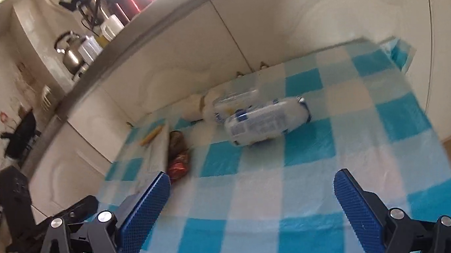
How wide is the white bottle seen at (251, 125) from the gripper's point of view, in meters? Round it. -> It measures about 0.04 m.
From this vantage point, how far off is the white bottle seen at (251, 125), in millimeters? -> It's about 218 mm away.
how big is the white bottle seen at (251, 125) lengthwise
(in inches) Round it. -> Somewhere around 4 in.
